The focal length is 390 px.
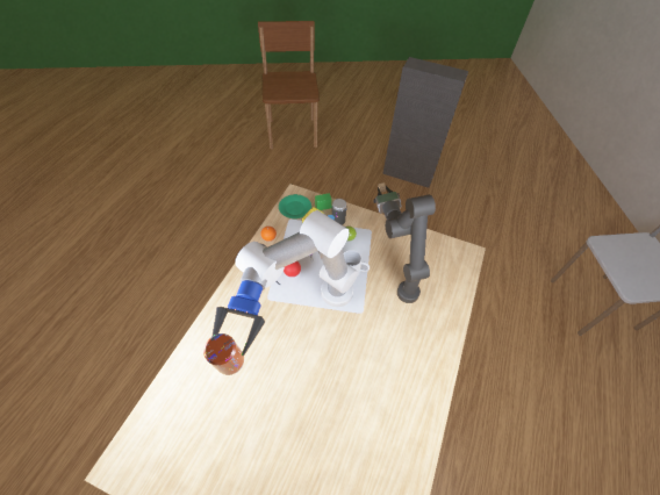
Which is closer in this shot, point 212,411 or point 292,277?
point 212,411

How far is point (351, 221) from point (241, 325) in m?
0.677

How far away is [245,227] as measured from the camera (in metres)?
2.815

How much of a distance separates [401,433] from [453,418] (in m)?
0.991

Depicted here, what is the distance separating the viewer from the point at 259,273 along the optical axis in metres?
1.106

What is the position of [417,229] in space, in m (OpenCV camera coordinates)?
(0.293, -0.060, 1.298)

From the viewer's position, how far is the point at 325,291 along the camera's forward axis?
4.948ft

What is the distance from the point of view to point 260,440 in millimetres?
1218

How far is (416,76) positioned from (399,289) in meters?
1.602

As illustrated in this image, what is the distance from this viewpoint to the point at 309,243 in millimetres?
1097

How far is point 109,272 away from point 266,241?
147.5 centimetres

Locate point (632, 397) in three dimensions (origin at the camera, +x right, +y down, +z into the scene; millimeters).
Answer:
(1700, 845, 2171)

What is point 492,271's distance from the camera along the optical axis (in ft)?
8.707

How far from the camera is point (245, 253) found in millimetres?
1130

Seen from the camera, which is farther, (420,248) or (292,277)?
(292,277)

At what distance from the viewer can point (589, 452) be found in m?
1.997

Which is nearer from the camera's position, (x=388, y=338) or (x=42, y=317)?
(x=388, y=338)
